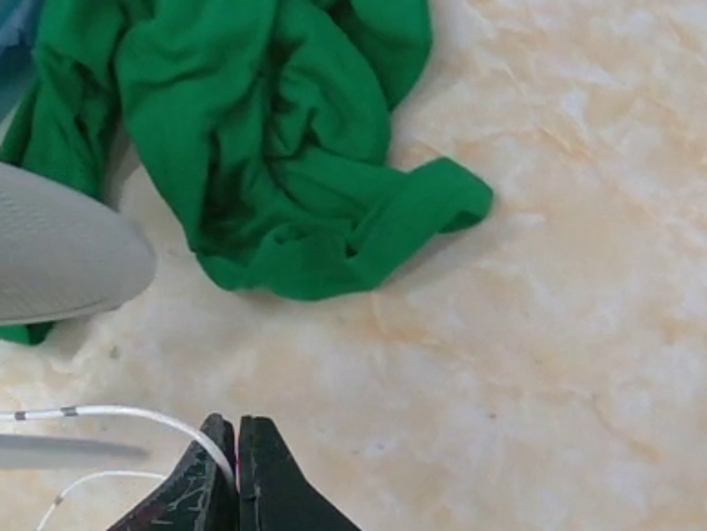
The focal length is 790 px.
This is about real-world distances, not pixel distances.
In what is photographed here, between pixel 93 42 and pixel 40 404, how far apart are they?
0.632ft

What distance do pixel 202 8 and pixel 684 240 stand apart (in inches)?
10.18

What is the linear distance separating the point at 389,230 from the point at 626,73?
0.494ft

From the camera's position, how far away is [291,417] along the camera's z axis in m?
0.389

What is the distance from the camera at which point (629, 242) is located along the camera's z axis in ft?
1.290

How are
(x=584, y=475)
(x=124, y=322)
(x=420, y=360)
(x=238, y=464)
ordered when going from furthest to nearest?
(x=124, y=322) > (x=420, y=360) > (x=584, y=475) > (x=238, y=464)

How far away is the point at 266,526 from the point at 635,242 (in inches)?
13.34

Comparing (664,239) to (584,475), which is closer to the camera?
(584,475)

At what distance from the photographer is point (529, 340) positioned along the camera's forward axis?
0.385 m

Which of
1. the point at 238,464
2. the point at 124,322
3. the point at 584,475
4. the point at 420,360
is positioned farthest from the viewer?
the point at 124,322

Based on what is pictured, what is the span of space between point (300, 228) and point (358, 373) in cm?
7.7

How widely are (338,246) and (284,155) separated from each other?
5.8cm

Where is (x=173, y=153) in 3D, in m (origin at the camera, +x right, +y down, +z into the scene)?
(-0.090, -0.055, 0.388)

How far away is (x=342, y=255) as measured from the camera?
385 millimetres

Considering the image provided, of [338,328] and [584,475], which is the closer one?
[584,475]

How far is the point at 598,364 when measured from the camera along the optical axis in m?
0.378

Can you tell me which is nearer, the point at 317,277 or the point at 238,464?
the point at 238,464

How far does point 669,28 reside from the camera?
1.387ft

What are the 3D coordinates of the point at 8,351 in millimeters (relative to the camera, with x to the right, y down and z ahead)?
(-194, 48, 420)

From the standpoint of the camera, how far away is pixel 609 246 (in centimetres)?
39.4

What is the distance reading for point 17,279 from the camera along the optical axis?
0.253m

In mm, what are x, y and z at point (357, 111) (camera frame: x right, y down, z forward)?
(0, -76, 401)

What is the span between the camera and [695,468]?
36.0 cm
